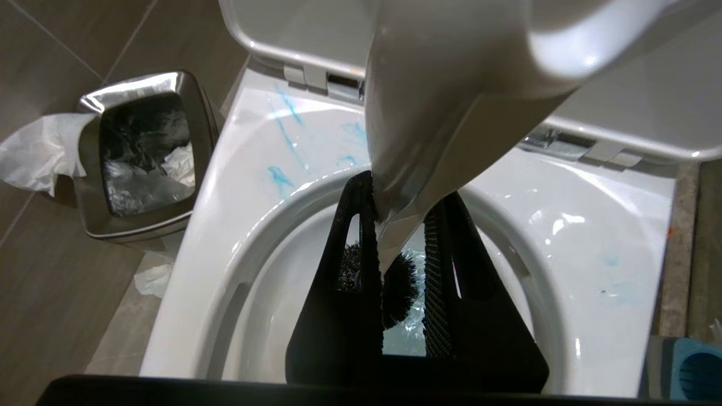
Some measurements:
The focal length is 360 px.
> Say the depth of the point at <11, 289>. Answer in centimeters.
50.1cm.
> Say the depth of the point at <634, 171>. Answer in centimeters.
31.4cm.
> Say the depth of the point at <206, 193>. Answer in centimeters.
32.2cm.
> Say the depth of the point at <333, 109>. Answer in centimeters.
33.9cm.
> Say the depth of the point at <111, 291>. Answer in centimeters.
68.6cm.
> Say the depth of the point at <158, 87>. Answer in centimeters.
50.4cm.
